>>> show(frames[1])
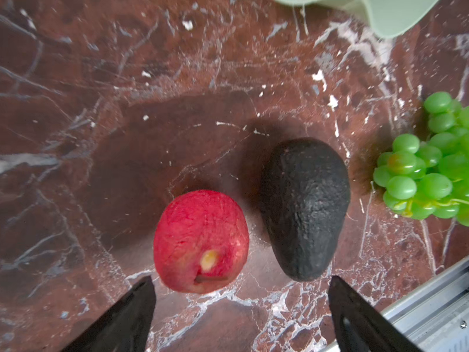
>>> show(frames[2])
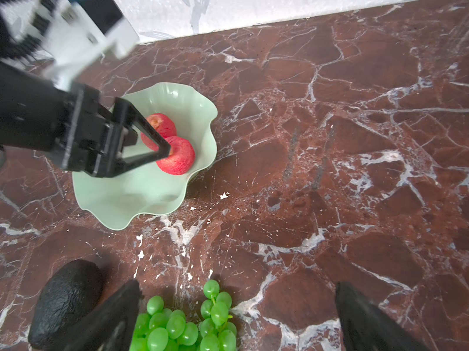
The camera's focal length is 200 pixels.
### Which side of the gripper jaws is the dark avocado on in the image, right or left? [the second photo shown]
left

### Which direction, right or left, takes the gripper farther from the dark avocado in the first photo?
left

